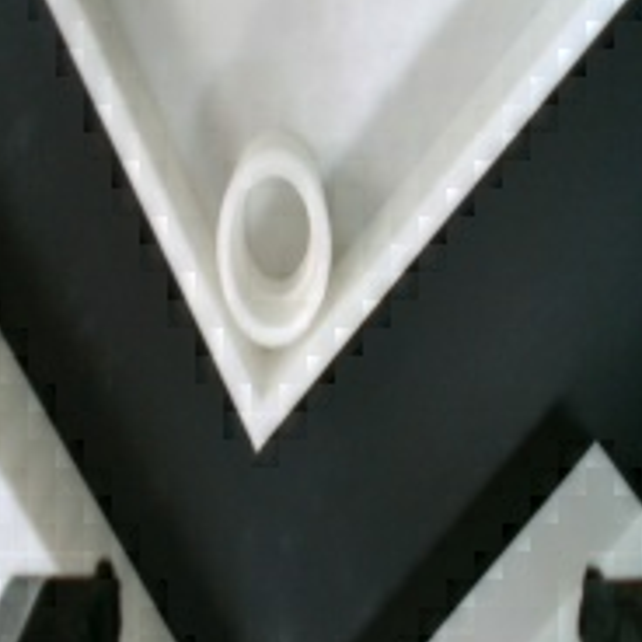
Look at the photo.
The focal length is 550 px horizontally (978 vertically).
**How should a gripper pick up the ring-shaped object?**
Grip it gently by its wall, with one finger inside the opening and one outside, and lift it straight up.

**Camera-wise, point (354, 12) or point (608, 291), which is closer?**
point (354, 12)

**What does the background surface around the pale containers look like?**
A plain, dark, nearly black surface

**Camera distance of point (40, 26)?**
16.7 cm

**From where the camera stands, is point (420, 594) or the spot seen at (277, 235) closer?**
the spot seen at (277, 235)

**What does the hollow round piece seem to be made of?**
White plastic, by the look of it

